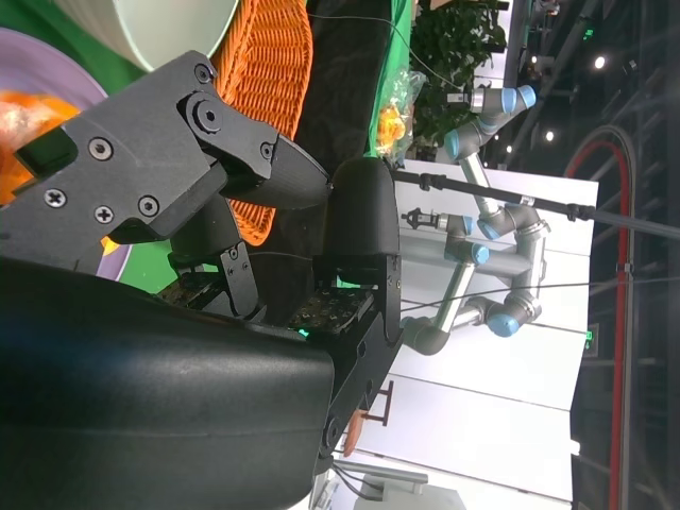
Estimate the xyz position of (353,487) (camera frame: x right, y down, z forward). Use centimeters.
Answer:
(2.4, 72.2, 127.0)

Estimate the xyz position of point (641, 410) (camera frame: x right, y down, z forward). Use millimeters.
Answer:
(2541, 1348, 3511)

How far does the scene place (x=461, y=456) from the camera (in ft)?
5.82

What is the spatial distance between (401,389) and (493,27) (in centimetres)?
400.2

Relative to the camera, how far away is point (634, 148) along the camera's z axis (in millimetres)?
4202

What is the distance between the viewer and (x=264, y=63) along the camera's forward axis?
519 millimetres

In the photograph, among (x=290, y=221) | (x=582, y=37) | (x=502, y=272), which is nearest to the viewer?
(x=290, y=221)

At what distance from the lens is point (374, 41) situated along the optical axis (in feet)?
3.62

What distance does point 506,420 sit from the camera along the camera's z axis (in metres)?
1.82

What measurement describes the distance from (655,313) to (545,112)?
319.0 cm

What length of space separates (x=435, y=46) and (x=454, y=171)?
9.789 feet

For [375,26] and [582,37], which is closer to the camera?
[375,26]

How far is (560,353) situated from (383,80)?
1496 millimetres

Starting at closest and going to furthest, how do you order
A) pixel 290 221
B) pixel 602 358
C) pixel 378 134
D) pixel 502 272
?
pixel 290 221, pixel 378 134, pixel 502 272, pixel 602 358

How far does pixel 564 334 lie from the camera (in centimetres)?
190.4

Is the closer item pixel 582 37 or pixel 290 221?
pixel 290 221

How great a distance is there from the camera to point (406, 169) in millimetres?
2014

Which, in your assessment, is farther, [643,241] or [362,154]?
[643,241]

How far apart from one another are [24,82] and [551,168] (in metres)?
6.21

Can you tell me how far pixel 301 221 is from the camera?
3.200 feet

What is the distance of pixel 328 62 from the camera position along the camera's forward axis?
109.6 centimetres

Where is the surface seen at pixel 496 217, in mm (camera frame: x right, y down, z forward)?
(636, -155, 1737)

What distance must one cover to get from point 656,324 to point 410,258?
3.17m
